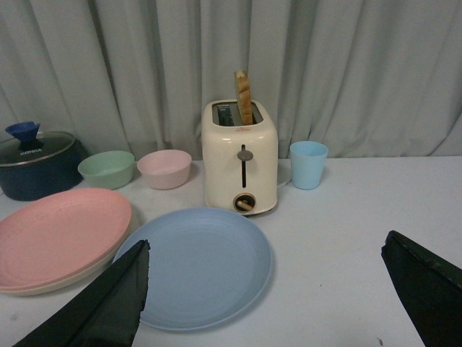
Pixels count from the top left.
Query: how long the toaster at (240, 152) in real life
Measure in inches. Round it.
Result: 7 in
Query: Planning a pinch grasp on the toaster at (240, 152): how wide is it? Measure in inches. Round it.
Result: 5 in
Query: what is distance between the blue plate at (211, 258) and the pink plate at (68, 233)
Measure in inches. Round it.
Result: 10 in
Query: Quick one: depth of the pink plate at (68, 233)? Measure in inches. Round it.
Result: 19 in
